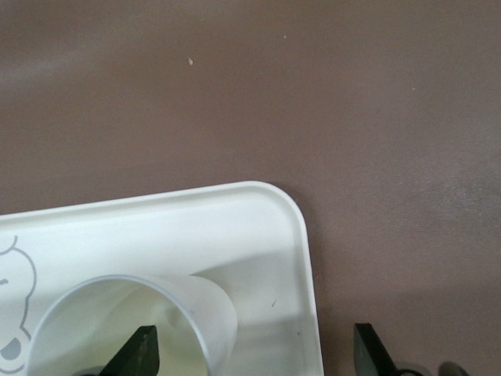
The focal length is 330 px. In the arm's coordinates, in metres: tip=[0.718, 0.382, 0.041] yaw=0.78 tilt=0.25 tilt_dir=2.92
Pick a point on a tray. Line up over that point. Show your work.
Tray: pixel (236, 235)
Going straight down, the gripper lands at: (268, 312)
Offset right in the image ≈ -0.019 m
Offset up in the image ≈ 0.047 m
Image right, in the arm's axes = (cos(yaw), sin(yaw)) = (cos(0.78), sin(0.78)) = (0.711, 0.703)
Image up, in the arm's axes = (-sin(yaw), cos(yaw)) = (-0.703, 0.711)
Move = offset right * image right + offset up * image up = -0.019 * (0.711, 0.703) + 0.047 * (-0.703, 0.711) = (-0.047, 0.020) m
New position = tip + move = (0.718, 0.382) + (-0.047, 0.020) = (0.671, 0.402) m
Length of the move = sqrt((-0.047)^2 + 0.020^2) = 0.051 m
Lined up already (within 0.02 m)? 0.051 >= 0.02, so no
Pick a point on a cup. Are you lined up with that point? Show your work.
Cup: pixel (83, 329)
Going straight down, the gripper lands at: (268, 312)
Offset right in the image ≈ -0.083 m
Offset up in the image ≈ 0.001 m
Image right, in the arm's axes = (cos(yaw), sin(yaw)) = (cos(0.78), sin(0.78)) = (0.711, 0.703)
Image up, in the arm's axes = (-sin(yaw), cos(yaw)) = (-0.703, 0.711)
Move = offset right * image right + offset up * image up = -0.083 * (0.711, 0.703) + 0.001 * (-0.703, 0.711) = (-0.060, -0.058) m
New position = tip + move = (0.718, 0.382) + (-0.060, -0.058) = (0.658, 0.324) m
Length of the move = sqrt((-0.060)^2 + (-0.058)^2) = 0.083 m
Lined up (within 0.02 m)? 0.083 >= 0.02, so no
